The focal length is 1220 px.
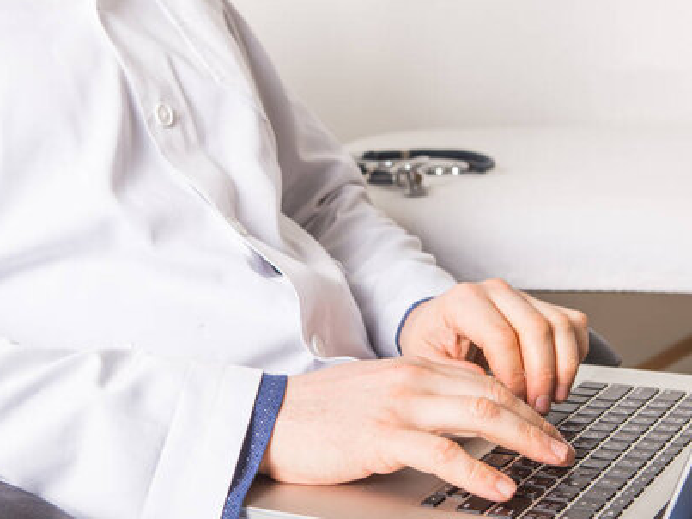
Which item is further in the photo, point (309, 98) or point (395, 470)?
point (309, 98)

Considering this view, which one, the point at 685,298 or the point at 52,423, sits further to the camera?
the point at 685,298

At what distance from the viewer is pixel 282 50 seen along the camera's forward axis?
10.2ft

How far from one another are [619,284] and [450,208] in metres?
0.29

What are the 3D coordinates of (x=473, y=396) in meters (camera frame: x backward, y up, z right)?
(-0.99, -0.11, 0.10)

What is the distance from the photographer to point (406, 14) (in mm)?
3291

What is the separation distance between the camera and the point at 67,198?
4.04ft

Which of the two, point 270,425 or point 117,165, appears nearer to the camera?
point 270,425

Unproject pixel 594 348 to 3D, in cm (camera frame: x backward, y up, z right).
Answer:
(-138, -10, 28)

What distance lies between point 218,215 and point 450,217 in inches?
27.3

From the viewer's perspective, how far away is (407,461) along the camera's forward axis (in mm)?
961

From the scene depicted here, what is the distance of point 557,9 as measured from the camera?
316cm

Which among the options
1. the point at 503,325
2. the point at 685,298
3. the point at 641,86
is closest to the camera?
the point at 503,325

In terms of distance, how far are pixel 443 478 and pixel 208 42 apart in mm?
686

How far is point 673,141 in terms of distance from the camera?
2.45m

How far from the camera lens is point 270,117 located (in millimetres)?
1662

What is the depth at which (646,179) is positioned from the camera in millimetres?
2039

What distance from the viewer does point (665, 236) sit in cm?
182

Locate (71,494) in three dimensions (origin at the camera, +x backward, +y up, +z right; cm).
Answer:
(-100, -19, -23)

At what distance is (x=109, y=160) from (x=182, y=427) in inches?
14.2

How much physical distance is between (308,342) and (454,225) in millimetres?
669

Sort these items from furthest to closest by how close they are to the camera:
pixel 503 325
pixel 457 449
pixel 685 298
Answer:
pixel 685 298, pixel 503 325, pixel 457 449

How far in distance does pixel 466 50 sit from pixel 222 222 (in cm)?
211
